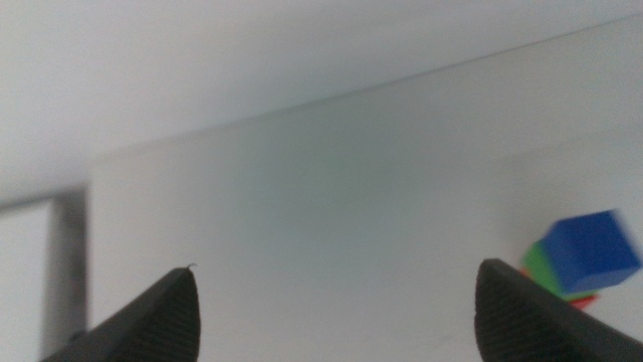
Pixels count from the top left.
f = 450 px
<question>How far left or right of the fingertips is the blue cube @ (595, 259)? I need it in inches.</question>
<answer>8.4 inches to the right to line up with the blue cube @ (595, 259).</answer>
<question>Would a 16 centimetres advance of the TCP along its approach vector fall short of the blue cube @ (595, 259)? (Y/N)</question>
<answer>Y.</answer>
